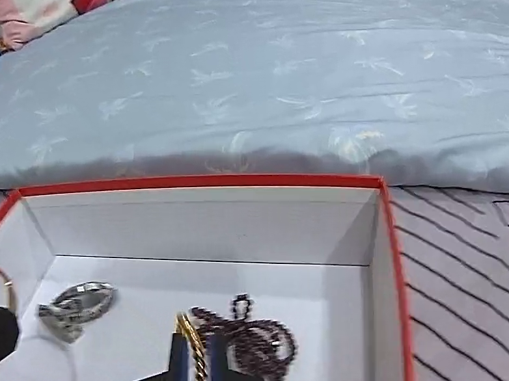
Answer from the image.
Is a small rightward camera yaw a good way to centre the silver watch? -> No
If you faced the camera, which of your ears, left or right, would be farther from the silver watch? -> Left
